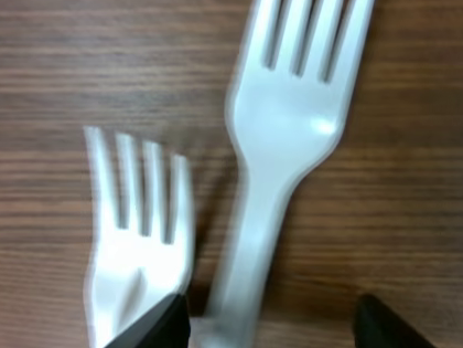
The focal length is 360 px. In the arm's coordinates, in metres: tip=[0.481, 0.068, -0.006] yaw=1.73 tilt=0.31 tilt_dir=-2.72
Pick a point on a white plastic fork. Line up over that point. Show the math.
White plastic fork: at (140, 265)
Spot straight below the gripper: (273, 299)
Error right in the picture ~ -0.038 m
Error up in the picture ~ 0.008 m
Picture right, in the arm's axes = (cos(yaw), sin(yaw)) = (cos(1.73), sin(1.73)) = (-0.159, 0.987)
Picture up, in the arm's axes = (-sin(yaw), cos(yaw)) = (-0.987, -0.159)
Move = error right * picture right + error up * picture up = -0.038 * (-0.159, 0.987) + 0.008 * (-0.987, -0.159) = (-0.002, -0.039) m
New position = tip + move = (0.481, 0.068) + (-0.002, -0.039) = (0.479, 0.029) m
Length of the move = sqrt((-0.002)**2 + (-0.039)**2) = 0.039 m
Lined up before the move (within 0.02 m)? 0.039 >= 0.02, so no
